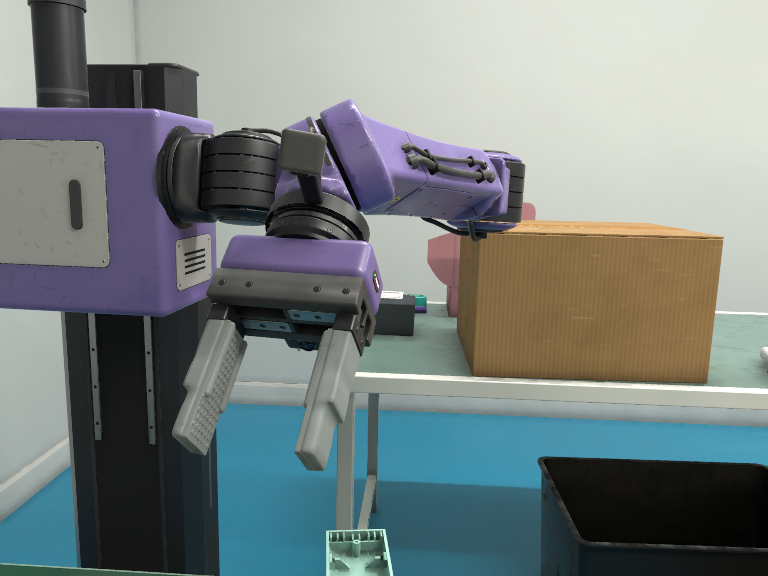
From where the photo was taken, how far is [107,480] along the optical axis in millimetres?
1023

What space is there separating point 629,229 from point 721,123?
5.403ft

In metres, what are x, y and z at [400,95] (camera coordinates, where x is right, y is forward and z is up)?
(0.067, 2.566, 0.776)

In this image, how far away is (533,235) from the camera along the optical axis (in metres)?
1.102

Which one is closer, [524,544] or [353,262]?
[353,262]

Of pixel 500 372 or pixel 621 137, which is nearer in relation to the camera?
pixel 500 372

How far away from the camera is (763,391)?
3.599ft

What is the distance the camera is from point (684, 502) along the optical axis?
1613mm

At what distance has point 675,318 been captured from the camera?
1.119 meters

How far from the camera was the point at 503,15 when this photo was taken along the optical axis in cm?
249.0

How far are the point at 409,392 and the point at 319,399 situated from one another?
0.804 m

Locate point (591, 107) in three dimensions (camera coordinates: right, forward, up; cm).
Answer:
(82.4, 252.7, 71.7)

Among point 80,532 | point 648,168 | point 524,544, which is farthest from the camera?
point 648,168

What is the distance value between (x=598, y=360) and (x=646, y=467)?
634 millimetres

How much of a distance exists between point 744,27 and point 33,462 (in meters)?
2.955

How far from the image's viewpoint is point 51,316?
6.804ft

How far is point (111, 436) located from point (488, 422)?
1901mm

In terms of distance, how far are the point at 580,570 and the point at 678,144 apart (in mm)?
1869

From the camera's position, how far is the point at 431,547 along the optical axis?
1753 mm

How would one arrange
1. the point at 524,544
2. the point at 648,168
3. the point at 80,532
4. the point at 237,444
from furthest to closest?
the point at 648,168
the point at 237,444
the point at 524,544
the point at 80,532

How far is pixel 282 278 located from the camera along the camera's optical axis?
38.1 centimetres

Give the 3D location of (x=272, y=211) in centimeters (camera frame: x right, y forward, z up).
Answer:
(-7.6, 43.2, 5.2)

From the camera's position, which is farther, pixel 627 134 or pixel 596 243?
pixel 627 134
